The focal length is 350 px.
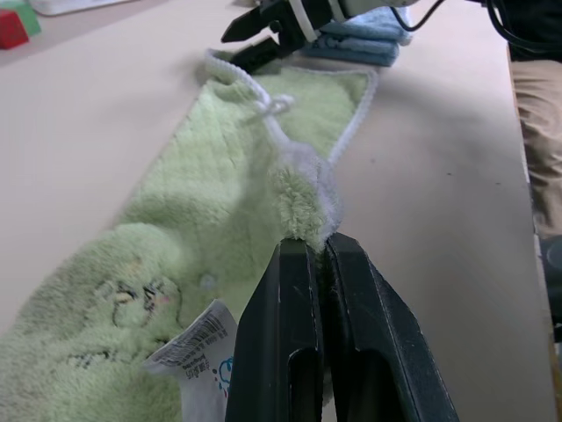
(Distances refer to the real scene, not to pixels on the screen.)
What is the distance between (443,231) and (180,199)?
0.558 ft

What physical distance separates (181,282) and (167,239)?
0.032 m

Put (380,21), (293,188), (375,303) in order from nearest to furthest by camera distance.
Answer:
(375,303), (293,188), (380,21)

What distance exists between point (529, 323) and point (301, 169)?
0.163 meters

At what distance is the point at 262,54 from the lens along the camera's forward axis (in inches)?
14.95

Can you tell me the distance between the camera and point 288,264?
0.074 metres

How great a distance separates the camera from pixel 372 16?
0.423 m

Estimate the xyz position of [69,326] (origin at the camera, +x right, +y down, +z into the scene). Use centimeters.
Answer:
(-9.3, 5.0, 14.9)

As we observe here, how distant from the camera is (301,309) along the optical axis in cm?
6.3

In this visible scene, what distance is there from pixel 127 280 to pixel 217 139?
14.7cm

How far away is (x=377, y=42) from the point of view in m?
0.413

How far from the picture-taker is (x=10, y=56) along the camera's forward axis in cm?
42.9

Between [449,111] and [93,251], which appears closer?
[93,251]

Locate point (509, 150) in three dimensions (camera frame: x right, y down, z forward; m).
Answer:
(0.195, -0.054, 0.292)

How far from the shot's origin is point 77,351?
141mm

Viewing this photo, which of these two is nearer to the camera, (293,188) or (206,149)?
(293,188)

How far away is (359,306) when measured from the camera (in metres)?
0.064
